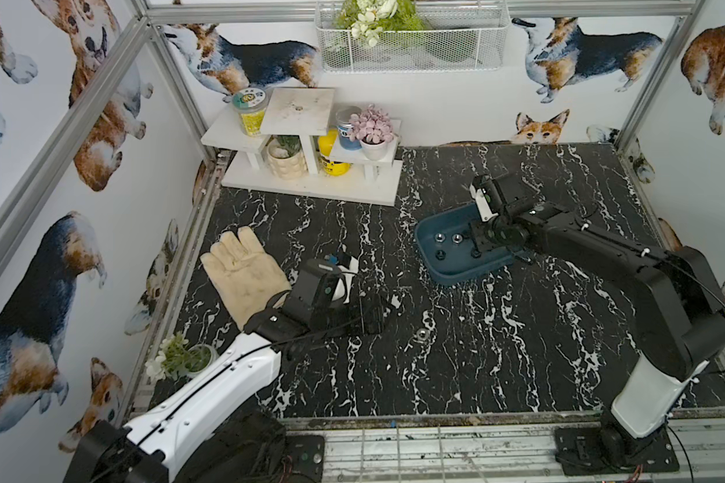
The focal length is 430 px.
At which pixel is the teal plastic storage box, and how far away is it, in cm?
(447, 246), 103.0 cm
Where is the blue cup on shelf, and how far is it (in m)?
(343, 113), 0.985 m
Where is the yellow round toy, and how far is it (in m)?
(326, 142), 1.071 m
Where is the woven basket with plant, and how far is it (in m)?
(287, 160), 1.105 m
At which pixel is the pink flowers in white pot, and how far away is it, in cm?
(372, 127), 91.5 cm
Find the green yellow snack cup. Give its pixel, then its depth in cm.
(251, 102), 99.4 cm
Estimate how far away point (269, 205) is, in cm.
112.0
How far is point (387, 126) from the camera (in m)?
0.93
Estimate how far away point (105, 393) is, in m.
0.81
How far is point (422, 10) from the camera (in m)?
0.93
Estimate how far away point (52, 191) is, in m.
0.65
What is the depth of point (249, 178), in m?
1.17
